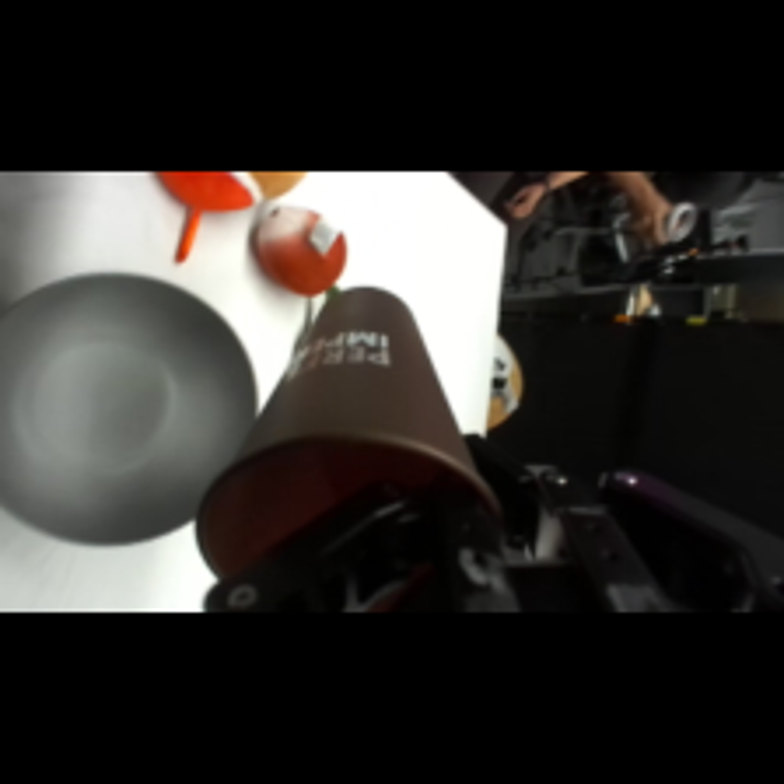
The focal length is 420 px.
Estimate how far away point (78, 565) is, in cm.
30.9
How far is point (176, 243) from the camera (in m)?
0.346
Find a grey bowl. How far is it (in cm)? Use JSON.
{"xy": [124, 397], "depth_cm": 31.8}
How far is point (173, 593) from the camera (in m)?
0.361
